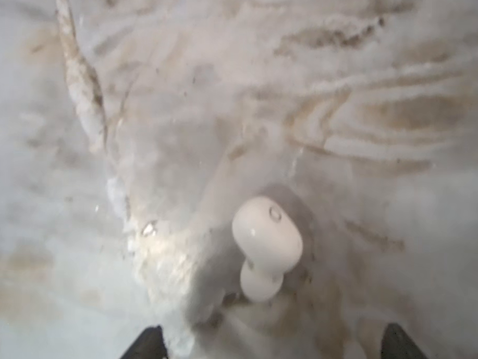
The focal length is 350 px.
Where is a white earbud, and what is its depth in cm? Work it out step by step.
Location: (265, 248)
Edge pixels: (261, 195), (276, 293)
Apparent size = √((276 - 261)² + (293 - 195)²) = 99 px
Real size ≈ 2.9 cm
Depth = focal length × real size / apparent size = 350 × 2.9 / 99 = 10.3 cm
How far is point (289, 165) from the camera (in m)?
0.107
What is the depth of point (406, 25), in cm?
10.2
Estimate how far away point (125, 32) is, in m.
0.111
